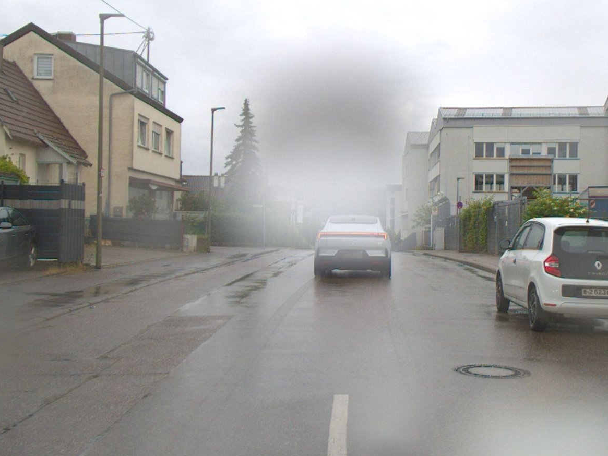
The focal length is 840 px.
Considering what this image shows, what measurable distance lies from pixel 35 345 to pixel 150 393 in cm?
346

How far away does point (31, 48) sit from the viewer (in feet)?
128

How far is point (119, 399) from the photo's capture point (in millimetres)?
7179

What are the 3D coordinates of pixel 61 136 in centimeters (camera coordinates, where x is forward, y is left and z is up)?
(3733, 1037, 374)

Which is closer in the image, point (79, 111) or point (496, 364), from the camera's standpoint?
point (496, 364)

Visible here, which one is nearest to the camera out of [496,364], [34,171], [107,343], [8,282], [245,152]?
[496,364]

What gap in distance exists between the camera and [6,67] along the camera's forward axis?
37.0 meters

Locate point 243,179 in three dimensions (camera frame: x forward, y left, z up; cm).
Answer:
(6710, 467, 363)

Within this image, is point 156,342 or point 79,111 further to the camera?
point 79,111

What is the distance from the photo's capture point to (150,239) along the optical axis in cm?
3651

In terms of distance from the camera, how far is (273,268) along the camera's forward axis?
25.2m

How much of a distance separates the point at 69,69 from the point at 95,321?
94.3 feet

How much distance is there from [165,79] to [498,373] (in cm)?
4069

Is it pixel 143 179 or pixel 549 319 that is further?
pixel 143 179

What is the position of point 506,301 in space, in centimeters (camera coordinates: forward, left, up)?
(1402, -342, -118)

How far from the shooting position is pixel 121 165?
38693mm

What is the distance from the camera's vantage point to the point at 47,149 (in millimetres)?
33964

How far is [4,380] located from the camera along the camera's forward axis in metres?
8.22

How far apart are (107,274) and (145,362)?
12173 millimetres

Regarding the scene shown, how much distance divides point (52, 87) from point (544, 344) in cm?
3208

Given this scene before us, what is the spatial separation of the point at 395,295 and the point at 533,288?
4.30m

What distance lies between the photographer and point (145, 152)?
40.6 meters

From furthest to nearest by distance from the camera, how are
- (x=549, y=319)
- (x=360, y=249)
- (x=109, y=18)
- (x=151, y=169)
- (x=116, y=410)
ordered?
(x=151, y=169)
(x=109, y=18)
(x=360, y=249)
(x=549, y=319)
(x=116, y=410)
